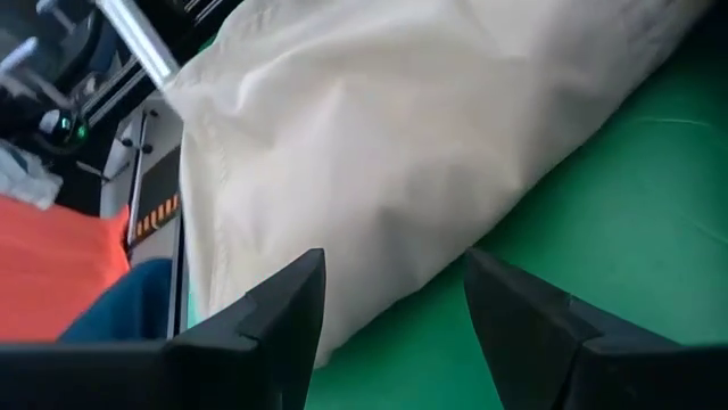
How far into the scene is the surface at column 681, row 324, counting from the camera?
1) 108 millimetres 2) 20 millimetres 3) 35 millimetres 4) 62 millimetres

1

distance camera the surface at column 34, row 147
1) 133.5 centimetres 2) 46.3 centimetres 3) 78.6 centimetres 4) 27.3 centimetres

2

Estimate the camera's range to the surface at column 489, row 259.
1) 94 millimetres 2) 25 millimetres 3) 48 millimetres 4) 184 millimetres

1

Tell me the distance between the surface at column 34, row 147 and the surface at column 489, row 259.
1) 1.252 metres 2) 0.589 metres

2

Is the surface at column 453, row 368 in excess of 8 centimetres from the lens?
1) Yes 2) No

1

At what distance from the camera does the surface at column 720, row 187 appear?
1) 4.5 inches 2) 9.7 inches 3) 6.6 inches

1

